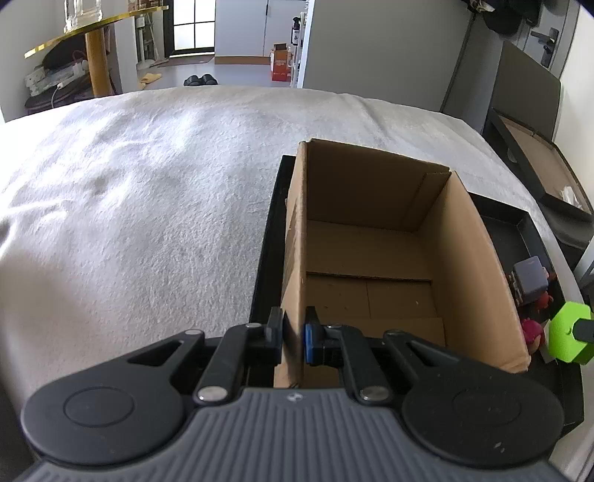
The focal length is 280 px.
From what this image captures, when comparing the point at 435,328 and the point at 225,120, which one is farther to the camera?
the point at 225,120

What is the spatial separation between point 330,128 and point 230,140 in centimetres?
19.0

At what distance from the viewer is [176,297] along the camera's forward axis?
22.4 cm

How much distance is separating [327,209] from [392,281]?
0.093 m

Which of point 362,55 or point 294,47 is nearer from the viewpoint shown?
point 362,55

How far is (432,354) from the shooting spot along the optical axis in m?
0.078

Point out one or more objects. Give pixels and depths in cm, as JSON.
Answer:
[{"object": "carton", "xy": [464, 260], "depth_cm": 20.2}]

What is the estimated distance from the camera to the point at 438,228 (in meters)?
0.243

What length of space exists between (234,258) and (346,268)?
0.105m

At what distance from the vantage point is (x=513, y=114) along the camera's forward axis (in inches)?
24.34

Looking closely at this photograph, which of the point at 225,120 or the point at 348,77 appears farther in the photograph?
the point at 348,77

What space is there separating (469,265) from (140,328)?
280 mm

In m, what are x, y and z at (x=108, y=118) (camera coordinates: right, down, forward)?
(-0.416, -0.289, 0.471)

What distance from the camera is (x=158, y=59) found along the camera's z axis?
2323 millimetres

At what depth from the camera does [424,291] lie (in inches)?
9.51

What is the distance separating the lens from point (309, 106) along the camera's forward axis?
539mm

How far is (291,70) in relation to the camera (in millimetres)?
1790

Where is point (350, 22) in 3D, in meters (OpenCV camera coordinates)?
(0.302, -1.188, 1.083)
